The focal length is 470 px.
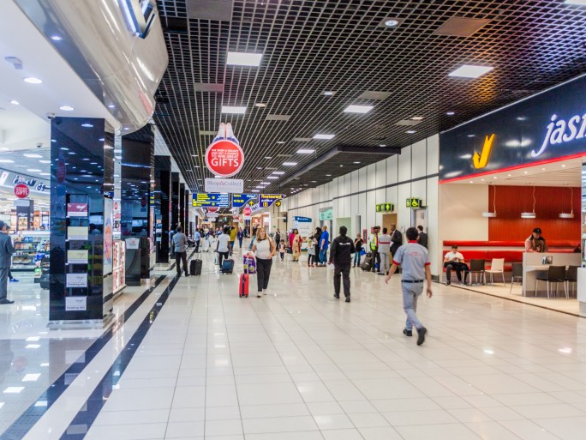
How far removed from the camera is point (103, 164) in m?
6.68

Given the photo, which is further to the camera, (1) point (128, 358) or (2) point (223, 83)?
(2) point (223, 83)

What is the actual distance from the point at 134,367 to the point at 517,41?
635cm

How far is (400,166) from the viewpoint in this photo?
15.6m

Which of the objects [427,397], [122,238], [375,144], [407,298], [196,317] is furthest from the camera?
[375,144]

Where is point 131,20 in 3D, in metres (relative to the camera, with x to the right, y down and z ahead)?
(-1.42, -1.76, 4.11)

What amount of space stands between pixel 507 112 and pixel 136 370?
894cm

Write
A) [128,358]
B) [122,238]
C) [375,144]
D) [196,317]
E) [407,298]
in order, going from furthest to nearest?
[375,144] > [122,238] > [196,317] > [407,298] > [128,358]

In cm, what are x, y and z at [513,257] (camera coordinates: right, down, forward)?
(607, 104, 1305)

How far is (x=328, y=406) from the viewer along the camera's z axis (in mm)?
3743

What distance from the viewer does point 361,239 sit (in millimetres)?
17326

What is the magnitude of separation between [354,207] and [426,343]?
15.1 m

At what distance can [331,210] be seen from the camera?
25411mm

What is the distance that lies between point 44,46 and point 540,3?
5138mm

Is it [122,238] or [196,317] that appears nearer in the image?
[196,317]

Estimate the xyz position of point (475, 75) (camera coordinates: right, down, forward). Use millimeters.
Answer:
(3051, -2417, 7906)

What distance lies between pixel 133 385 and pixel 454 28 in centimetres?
551

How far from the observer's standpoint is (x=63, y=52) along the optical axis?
12.9 ft

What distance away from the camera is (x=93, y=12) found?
11.0ft

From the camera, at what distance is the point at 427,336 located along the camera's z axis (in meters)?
6.30

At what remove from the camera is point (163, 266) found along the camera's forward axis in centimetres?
1589

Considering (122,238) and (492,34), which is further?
(122,238)

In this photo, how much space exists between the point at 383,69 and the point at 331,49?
124cm
